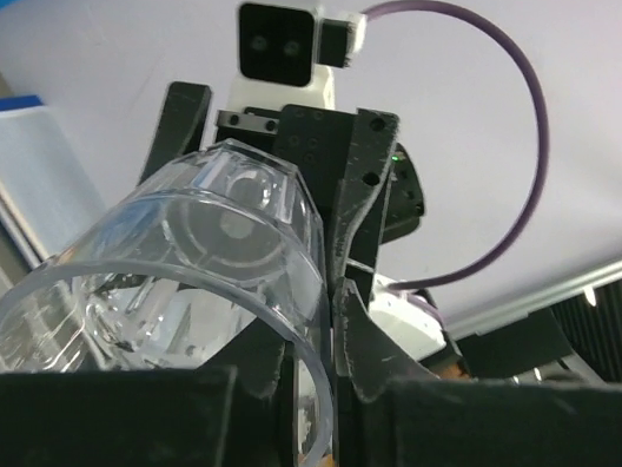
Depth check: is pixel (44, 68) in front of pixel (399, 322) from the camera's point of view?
No.

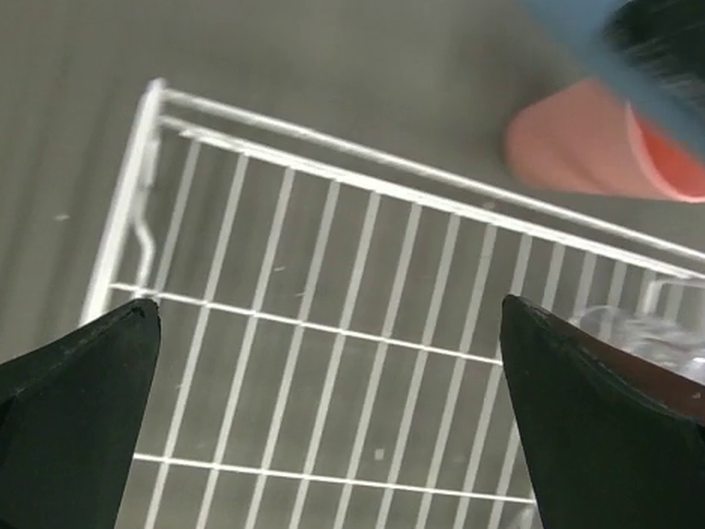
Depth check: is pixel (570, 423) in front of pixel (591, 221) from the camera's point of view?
Yes.

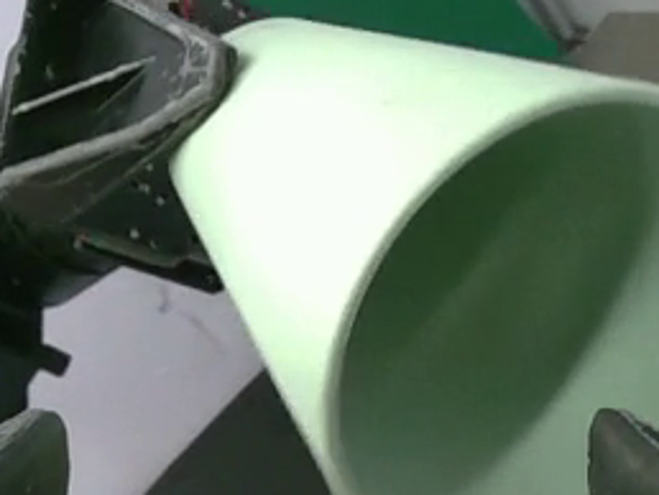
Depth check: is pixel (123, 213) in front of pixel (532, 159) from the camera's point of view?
No.

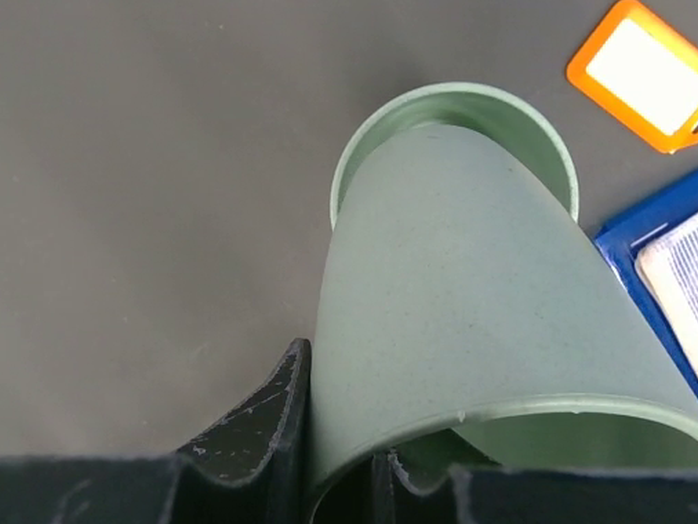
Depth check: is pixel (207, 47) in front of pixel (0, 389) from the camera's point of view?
Yes.

